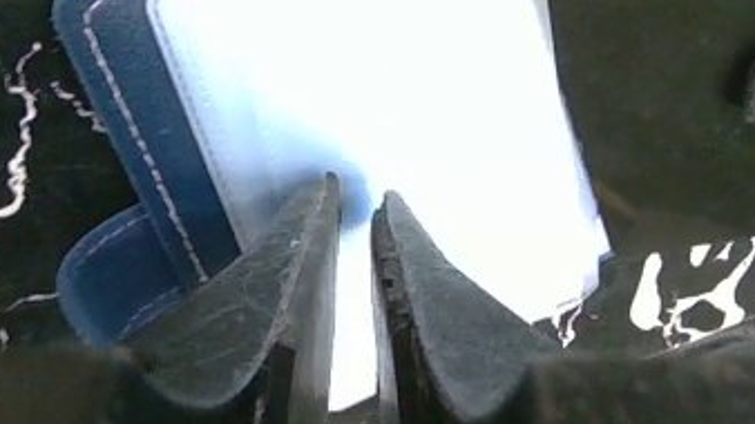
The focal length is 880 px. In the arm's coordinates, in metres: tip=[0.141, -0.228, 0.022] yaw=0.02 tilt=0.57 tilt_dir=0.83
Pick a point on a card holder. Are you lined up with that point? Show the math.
Card holder: at (400, 43)
Spot straight below the gripper: (341, 193)
Offset right in the image: about 0.011 m
Offset up in the image: about 0.027 m
Image right, in the arm's axes = (cos(yaw), sin(yaw)) = (cos(0.02), sin(0.02)) = (1.000, 0.020)
Image up, in the arm's axes = (-sin(yaw), cos(yaw)) = (-0.020, 1.000)
Move = offset right * image right + offset up * image up = 0.011 * (1.000, 0.020) + 0.027 * (-0.020, 1.000) = (0.010, 0.027) m
Goal = tip + move = (0.141, -0.228) + (0.010, 0.027) = (0.151, -0.201) m
Length of the move = sqrt(0.010^2 + 0.027^2) = 0.029 m
Lined up (within 0.02 m)? 0.029 >= 0.02, so no
